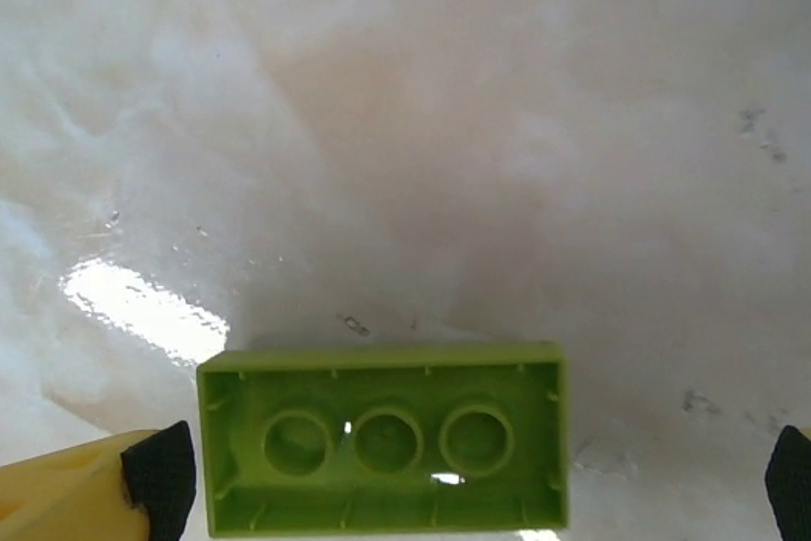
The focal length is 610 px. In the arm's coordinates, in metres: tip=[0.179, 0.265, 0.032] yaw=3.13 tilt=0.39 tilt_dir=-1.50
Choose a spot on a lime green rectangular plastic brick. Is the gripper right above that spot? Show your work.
Lime green rectangular plastic brick: pixel (385, 439)
Spot straight below the gripper: (480, 425)
Error right in the picture ≈ -0.017 m
Error up in the picture ≈ -0.004 m
Picture right, in the arm's axes = (cos(yaw), sin(yaw)) = (cos(3.13), sin(3.13)) = (-1.000, 0.012)
Picture up, in the arm's axes = (-sin(yaw), cos(yaw)) = (-0.012, -1.000)
Move = error right · picture right + error up · picture up = -0.017 · (-1.000, 0.012) + (-0.004) · (-0.012, -1.000) = (0.017, 0.004) m
New position = tip + move = (0.179, 0.265) + (0.017, 0.004) = (0.196, 0.269) m
Length of the move = √(0.017² + 0.004²) = 0.017 m
Lined up (within 0.02 m)? 0.017 < 0.02, so yes
